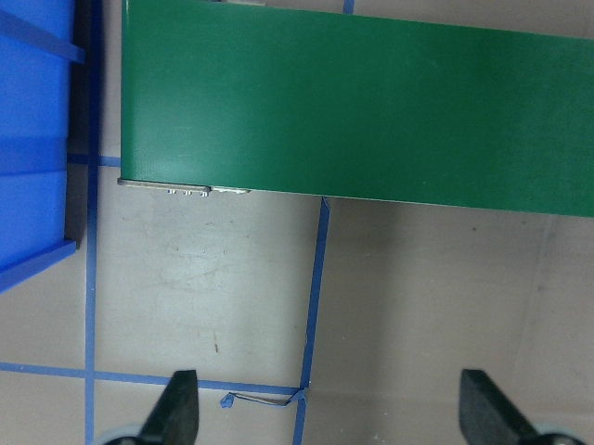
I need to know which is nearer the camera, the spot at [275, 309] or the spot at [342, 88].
The spot at [342, 88].

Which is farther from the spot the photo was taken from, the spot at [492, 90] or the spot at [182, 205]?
The spot at [182, 205].

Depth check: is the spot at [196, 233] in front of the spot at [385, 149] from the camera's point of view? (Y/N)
N.

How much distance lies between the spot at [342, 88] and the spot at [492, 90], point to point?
0.128 metres.

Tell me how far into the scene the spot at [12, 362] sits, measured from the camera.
0.476 metres.

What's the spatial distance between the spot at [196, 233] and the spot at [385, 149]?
0.214 metres.

